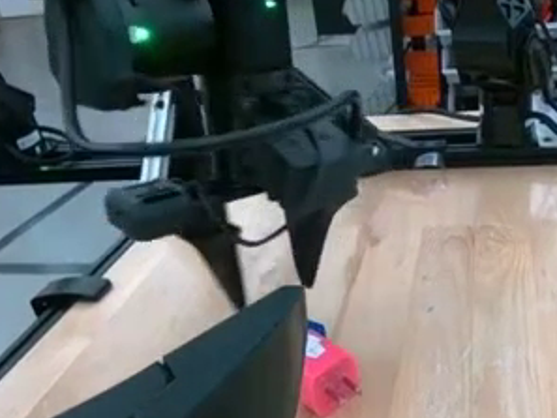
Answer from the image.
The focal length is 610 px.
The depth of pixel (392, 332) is 41 centimetres.
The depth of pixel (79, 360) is 46 centimetres.
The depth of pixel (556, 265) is 44 centimetres.
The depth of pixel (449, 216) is 54 centimetres.
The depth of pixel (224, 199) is 36 centimetres.
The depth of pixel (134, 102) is 30 centimetres.
